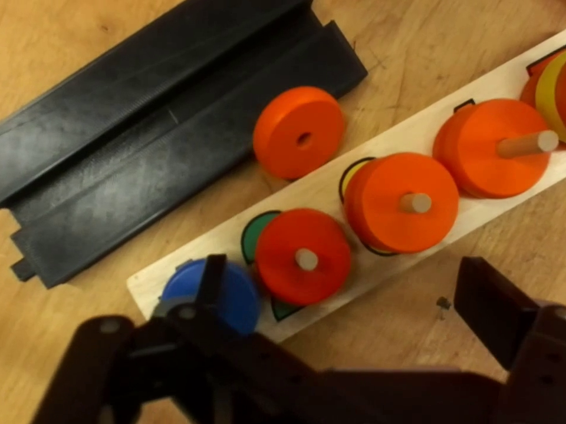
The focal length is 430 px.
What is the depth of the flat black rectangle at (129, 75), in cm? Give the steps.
True span ≈ 2.5 cm
Opposite edges: (112, 48), (148, 105)
Apparent span = √((148 - 112)² + (105 - 48)²) = 67 px
Depth = focal length × true span / apparent span = 430 × 2.5 / 67 = 16.0 cm
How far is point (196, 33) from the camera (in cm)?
16.5
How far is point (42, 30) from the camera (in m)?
0.176
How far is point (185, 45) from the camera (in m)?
0.165
